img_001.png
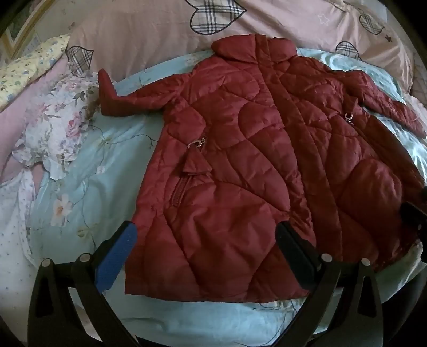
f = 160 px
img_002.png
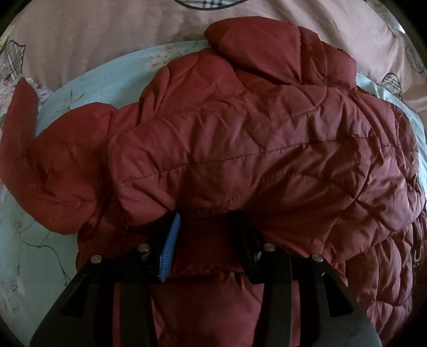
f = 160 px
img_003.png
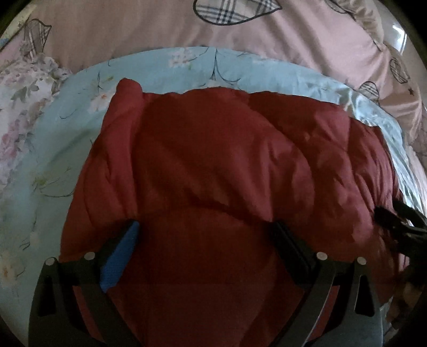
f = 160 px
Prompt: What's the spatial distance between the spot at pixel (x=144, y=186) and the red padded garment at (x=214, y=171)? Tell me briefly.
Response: 0.048 m

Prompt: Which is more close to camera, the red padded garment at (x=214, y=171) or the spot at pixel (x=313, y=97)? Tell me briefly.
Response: That's the red padded garment at (x=214, y=171).

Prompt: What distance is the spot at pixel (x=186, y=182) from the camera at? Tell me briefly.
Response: Somewhere near 0.104 m.

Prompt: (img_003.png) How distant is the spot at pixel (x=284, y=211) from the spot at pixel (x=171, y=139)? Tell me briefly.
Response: ~0.096 m

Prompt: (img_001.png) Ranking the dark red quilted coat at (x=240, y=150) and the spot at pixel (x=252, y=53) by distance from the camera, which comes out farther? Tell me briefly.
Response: It would be the spot at pixel (x=252, y=53).

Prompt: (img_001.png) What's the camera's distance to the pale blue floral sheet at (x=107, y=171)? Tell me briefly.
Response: Roughly 0.329 m.

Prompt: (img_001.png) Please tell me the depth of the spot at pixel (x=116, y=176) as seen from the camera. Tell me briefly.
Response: Close to 0.316 m.

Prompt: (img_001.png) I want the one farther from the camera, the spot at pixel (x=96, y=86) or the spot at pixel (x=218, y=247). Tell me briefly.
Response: Probably the spot at pixel (x=96, y=86).

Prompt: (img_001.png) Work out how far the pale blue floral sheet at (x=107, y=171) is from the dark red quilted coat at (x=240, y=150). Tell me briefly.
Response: Roughly 0.292 m in a straight line.

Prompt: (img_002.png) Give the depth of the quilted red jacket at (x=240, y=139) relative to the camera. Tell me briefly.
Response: About 0.104 m from the camera.

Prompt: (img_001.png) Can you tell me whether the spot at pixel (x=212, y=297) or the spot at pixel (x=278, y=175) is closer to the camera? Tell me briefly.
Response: The spot at pixel (x=212, y=297) sits closer.

